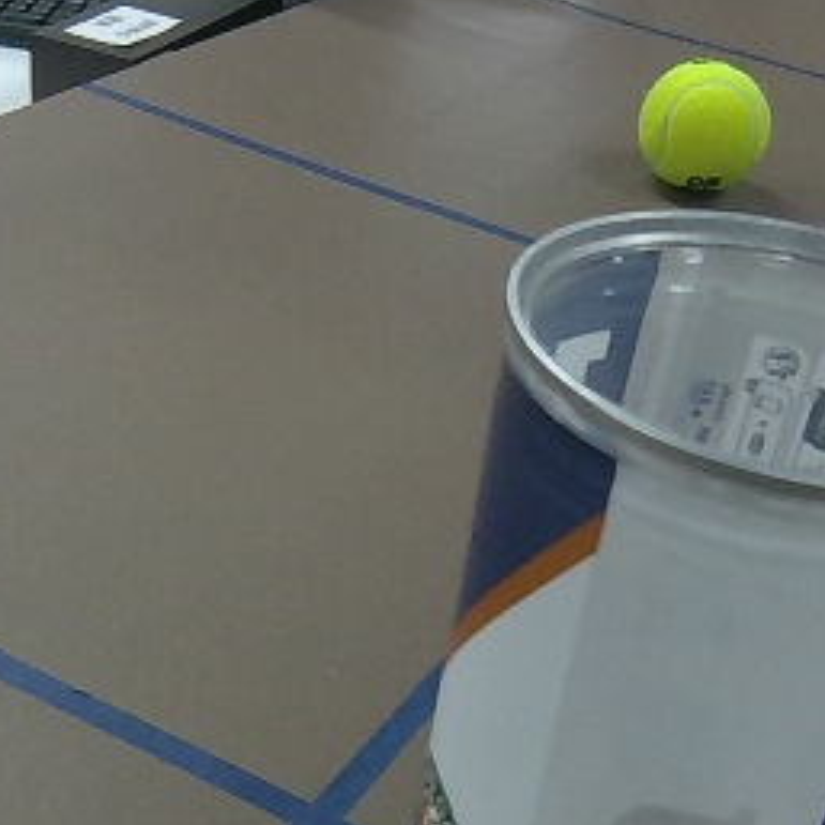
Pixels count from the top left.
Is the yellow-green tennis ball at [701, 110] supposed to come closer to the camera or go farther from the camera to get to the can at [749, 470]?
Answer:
Closer
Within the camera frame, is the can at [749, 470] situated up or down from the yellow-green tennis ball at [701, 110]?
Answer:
Down
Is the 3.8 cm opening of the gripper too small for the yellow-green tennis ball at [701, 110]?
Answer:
Yes
